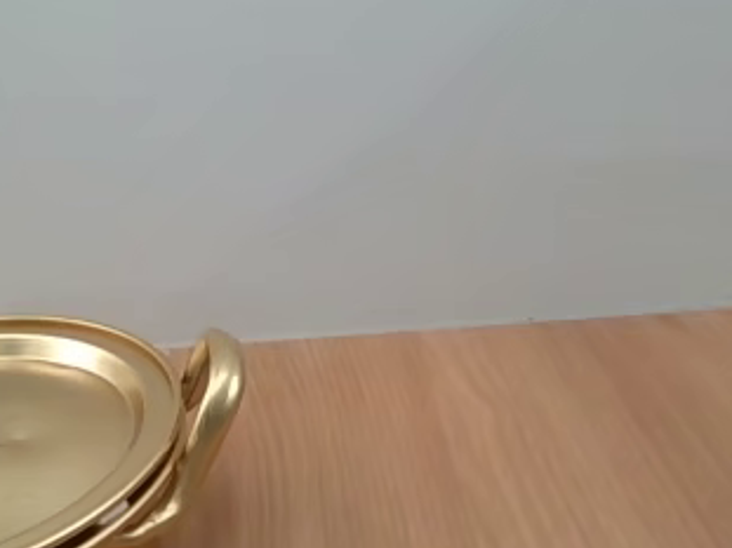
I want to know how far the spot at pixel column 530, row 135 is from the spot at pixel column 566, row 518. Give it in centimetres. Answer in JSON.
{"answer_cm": 19.9}
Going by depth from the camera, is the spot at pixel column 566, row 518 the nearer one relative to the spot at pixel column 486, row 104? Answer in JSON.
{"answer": true}
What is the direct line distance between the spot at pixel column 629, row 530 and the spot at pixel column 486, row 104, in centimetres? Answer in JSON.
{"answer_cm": 21.6}
